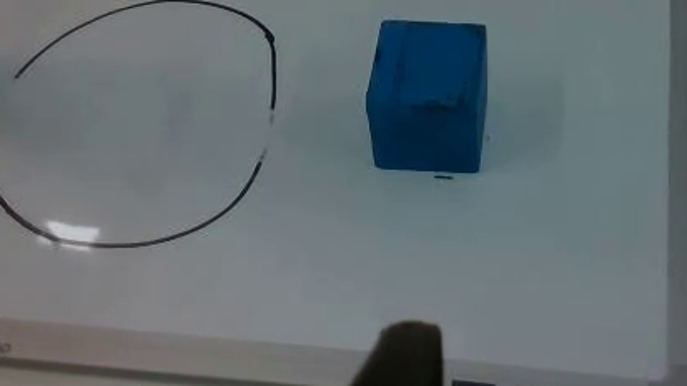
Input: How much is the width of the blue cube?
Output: 0.053 m
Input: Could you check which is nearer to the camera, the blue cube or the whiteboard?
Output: the blue cube
